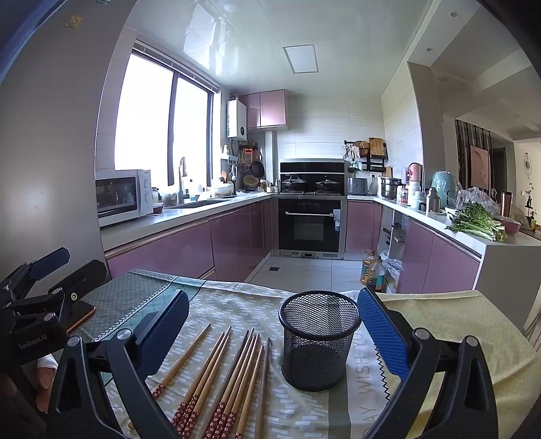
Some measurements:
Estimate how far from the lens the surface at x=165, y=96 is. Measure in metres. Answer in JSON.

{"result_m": 1.44}

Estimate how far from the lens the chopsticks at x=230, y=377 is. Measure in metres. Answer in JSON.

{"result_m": 0.21}

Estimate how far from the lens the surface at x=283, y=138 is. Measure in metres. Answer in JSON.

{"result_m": 2.80}

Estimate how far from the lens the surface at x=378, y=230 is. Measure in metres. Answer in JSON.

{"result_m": 2.16}

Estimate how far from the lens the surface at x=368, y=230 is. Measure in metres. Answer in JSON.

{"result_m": 2.28}

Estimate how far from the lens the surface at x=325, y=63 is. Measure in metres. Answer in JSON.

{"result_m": 1.62}

